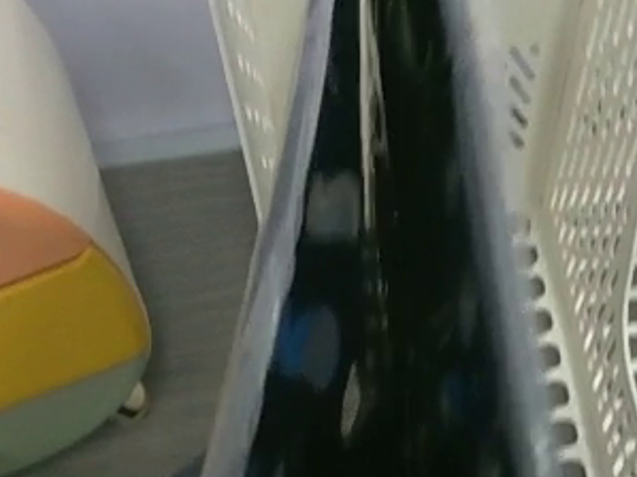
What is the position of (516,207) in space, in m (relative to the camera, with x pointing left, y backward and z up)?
(-0.127, -0.531, 0.020)

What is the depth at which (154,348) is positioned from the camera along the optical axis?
1.682ft

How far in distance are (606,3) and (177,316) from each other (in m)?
0.306

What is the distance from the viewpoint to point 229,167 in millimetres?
586

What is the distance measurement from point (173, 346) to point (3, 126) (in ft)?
0.684

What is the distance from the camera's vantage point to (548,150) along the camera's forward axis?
0.489 m

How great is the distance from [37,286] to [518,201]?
0.309m

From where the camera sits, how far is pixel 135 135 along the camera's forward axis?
61.5cm

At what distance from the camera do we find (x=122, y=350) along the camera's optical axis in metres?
0.394

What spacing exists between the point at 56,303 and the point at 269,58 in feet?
0.515

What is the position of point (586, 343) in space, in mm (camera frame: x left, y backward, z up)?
(-152, -462, -60)

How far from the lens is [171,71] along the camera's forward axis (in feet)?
1.895

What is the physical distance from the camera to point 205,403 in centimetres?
48.8

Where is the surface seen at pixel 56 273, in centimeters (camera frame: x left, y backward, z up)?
(10.3, -34.1, -1.4)

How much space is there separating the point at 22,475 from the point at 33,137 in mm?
217

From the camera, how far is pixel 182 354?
508 millimetres

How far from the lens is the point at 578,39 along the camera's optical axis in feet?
1.362

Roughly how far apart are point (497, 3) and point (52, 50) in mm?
229

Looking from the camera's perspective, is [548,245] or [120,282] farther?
[548,245]
